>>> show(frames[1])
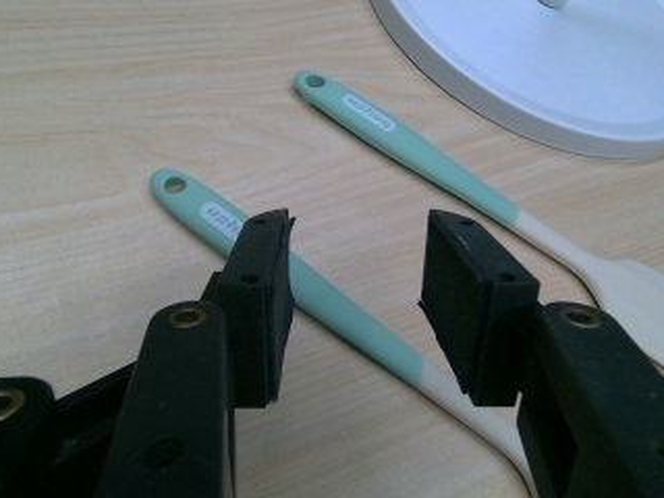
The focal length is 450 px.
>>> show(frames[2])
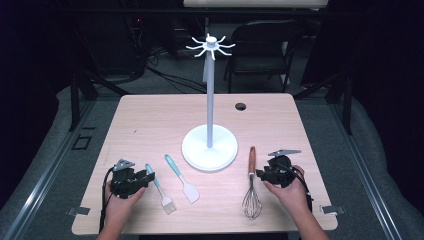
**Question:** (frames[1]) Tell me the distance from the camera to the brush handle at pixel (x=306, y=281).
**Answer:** 0.145 metres

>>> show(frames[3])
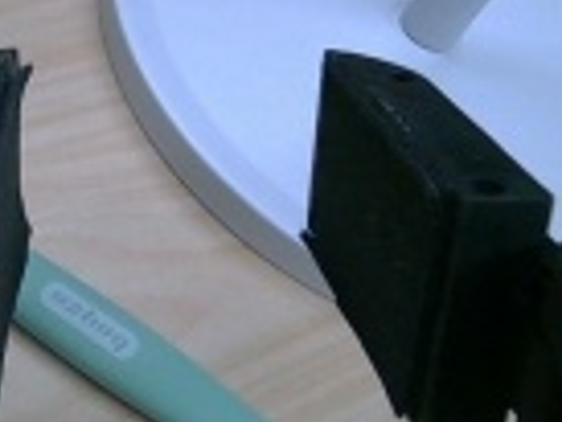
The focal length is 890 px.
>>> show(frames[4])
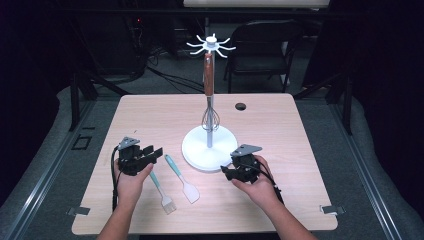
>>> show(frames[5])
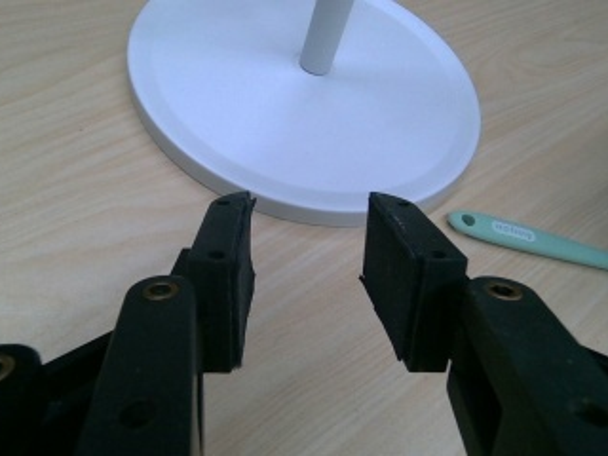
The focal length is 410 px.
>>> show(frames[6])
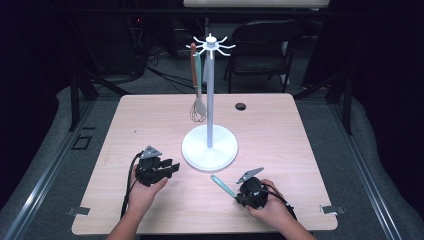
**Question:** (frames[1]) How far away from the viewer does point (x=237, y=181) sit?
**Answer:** 0.163 metres

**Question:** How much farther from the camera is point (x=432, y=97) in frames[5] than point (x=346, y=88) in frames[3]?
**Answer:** 0.152 metres

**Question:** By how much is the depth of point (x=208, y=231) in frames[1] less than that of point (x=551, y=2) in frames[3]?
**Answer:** 0.185 metres

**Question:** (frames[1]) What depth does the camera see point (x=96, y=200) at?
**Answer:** 0.147 metres

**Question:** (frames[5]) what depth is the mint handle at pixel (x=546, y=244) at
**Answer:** 0.220 metres

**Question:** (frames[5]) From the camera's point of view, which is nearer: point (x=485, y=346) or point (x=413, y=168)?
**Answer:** point (x=485, y=346)

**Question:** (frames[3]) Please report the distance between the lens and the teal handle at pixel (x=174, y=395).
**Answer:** 0.198 metres

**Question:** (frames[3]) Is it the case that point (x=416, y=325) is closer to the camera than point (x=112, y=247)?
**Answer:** yes

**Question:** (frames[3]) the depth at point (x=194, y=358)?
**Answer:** 0.212 metres

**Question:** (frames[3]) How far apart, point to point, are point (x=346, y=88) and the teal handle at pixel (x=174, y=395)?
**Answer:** 0.113 metres

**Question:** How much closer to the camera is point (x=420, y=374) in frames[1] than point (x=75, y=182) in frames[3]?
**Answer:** 0.083 metres

